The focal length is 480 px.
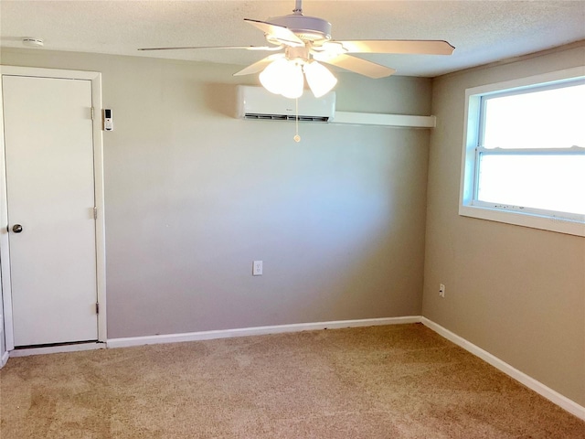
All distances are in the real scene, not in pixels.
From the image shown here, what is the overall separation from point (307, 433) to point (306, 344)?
123 centimetres

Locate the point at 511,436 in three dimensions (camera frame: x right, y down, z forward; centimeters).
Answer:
(119, 118, 262)

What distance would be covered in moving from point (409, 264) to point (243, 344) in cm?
163

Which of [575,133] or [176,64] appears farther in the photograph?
[176,64]

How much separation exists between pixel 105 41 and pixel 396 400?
286 cm

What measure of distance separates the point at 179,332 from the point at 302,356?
1.00 metres

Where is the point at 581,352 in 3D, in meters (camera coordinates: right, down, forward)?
(1.69, 0.78, 2.83)

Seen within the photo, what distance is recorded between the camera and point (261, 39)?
112 inches

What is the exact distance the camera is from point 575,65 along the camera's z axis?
9.30ft

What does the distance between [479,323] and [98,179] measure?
302 centimetres

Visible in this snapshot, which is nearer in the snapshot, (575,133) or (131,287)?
(575,133)

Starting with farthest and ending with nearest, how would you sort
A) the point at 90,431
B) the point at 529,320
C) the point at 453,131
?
the point at 453,131, the point at 529,320, the point at 90,431

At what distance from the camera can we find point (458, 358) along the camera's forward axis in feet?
11.8

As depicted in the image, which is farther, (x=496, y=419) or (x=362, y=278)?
(x=362, y=278)

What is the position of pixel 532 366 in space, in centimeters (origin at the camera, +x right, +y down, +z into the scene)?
(157, 96, 317)

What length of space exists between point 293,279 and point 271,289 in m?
0.20

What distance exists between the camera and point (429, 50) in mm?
1822

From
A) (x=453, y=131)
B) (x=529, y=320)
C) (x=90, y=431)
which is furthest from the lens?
(x=453, y=131)

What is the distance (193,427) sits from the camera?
8.64 ft

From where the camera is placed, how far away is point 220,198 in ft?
12.4

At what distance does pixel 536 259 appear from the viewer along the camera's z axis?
10.3 feet

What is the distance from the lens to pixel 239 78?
12.2 ft

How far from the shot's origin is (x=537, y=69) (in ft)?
10.1
